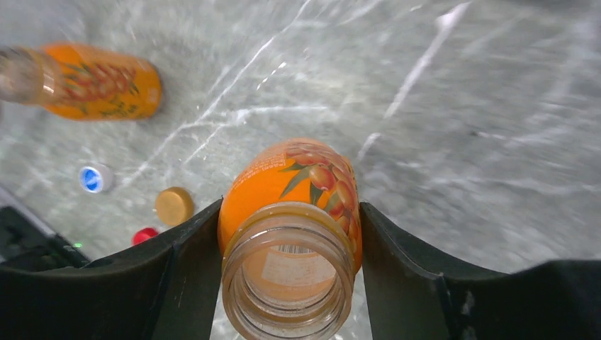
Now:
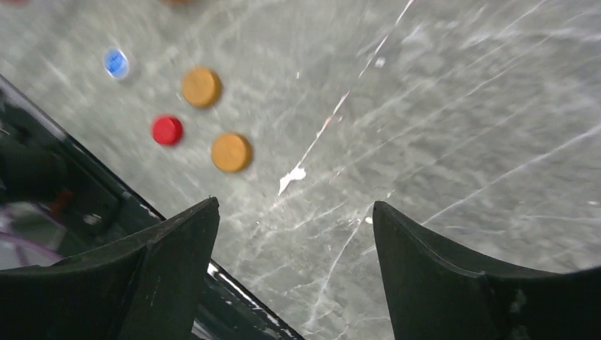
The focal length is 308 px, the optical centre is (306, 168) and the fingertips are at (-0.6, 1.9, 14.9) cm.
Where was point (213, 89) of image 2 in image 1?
[185, 212]
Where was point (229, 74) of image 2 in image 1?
[199, 193]
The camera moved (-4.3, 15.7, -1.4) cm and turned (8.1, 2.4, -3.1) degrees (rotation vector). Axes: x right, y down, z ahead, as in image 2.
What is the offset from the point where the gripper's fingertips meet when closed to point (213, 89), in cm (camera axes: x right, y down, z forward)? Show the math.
Same point in image 1: (185, 212)
Lens distortion: small
With the camera's turn undone = (185, 212) rotated by (-8.1, -2.4, 3.1) degrees = (162, 251)
Shift in y = 251 − 89 = 162 px
Pixels from centre = 251 − 168 = 83 px
Depth = (focal length × move down − pixels from centre × move ahead) / shift = (308 × 15.7 − 83 × (-1.4)) / 162 = (4835.6 − (-116.2)) / 162 = 4951.8 / 162 = 30.6 cm
Right of the camera = (x − centre x) × depth / focal length = (213 − 306) × 30.6 / 308 = -9.2 cm
Down from the camera = (y − centre y) × depth / focal length = (89 − 168) × 30.6 / 308 = -7.8 cm
Offset = (right, down, depth) − fingertips = (-9.2, -7.8, 30.6) − (-0.6, 1.9, 14.9) = (-8.6, -9.7, 15.7) cm
Between the fingers? no
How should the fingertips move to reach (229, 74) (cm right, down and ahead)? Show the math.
Same point in image 1: (199, 193)
Lens distortion: small
With the camera's turn undone = (199, 193) rotated by (-8.1, -2.4, 3.1) degrees = (179, 232)
Shift in y = 232 − 74 = 158 px
Pixels from centre = 232 − 168 = 64 px
Depth = (focal length × move down − pixels from centre × move ahead) / shift = (308 × 15.7 − 64 × (-1.4)) / 158 = (4835.6 − (-89.6)) / 158 = 4925.2 / 158 = 31.2 cm
Right of the camera = (x − centre x) × depth / focal length = (229 − 306) × 31.2 / 308 = -7.8 cm
Down from the camera = (y − centre y) × depth / focal length = (74 − 168) × 31.2 / 308 = -9.5 cm
Offset = (right, down, depth) − fingertips = (-7.8, -9.5, 31.2) − (-0.6, 1.9, 14.9) = (-7.2, -11.4, 16.3) cm
Between the fingers? no
